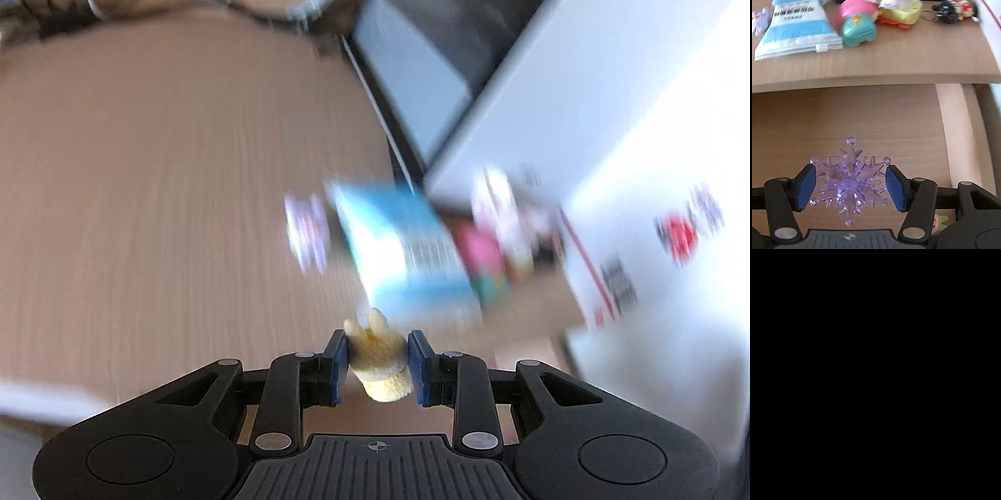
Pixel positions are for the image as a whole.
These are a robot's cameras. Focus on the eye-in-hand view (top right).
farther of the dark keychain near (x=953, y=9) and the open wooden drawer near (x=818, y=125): The open wooden drawer.
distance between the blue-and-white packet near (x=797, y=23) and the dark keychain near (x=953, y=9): 185 mm.
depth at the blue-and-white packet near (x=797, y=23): 197 mm.
